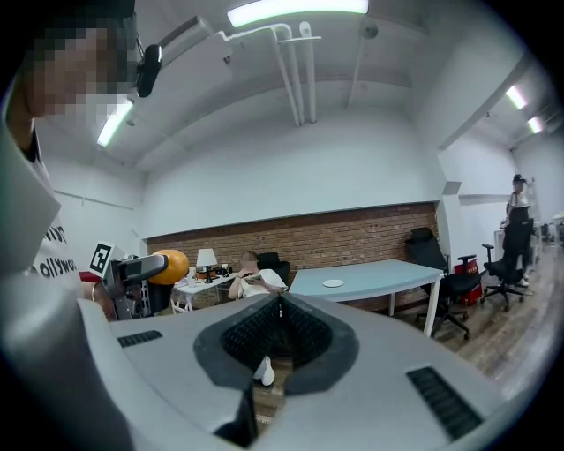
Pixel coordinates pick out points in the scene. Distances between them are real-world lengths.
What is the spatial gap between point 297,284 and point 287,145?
1762 millimetres

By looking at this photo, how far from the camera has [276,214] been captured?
1.637 metres

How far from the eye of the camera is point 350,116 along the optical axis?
1.568m

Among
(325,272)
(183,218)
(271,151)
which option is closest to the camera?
(325,272)

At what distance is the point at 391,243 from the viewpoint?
4.579 ft

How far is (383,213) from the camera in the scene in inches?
57.71

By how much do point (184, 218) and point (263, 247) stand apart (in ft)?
4.900

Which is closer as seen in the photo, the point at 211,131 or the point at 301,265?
the point at 301,265

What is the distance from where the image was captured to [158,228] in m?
2.164

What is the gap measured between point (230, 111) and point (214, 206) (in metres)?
1.603

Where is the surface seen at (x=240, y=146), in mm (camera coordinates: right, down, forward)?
(-655, -1248, 1886)

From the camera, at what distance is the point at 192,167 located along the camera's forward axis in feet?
6.844

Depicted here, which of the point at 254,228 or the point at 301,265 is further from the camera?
the point at 254,228

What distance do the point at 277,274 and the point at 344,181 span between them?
1354 millimetres

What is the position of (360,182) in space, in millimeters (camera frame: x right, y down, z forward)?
(963, -533, 1459)

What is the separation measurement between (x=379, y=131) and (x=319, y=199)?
1.466m

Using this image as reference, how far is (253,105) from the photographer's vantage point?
1672mm

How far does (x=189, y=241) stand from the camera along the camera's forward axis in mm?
2091

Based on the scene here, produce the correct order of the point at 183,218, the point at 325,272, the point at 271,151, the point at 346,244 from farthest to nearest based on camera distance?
the point at 183,218 > the point at 271,151 > the point at 346,244 > the point at 325,272

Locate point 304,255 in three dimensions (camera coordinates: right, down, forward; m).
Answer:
(0.289, 0.378, 1.637)

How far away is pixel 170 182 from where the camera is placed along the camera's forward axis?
2.200 metres

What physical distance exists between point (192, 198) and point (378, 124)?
318.6cm
